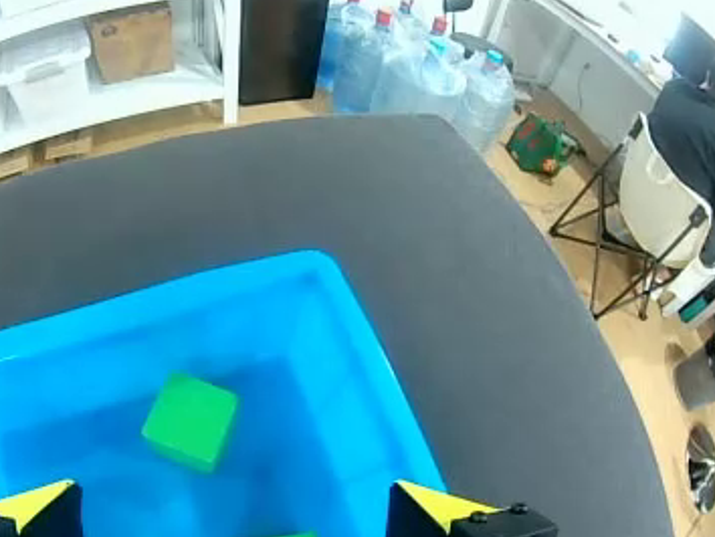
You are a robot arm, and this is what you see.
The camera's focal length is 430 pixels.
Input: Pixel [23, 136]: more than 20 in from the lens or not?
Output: Yes.
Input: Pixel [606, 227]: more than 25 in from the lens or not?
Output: Yes.
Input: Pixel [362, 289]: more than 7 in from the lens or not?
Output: Yes.
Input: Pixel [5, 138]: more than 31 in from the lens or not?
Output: Yes.
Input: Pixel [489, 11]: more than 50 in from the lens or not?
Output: Yes.
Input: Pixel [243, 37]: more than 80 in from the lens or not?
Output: No.
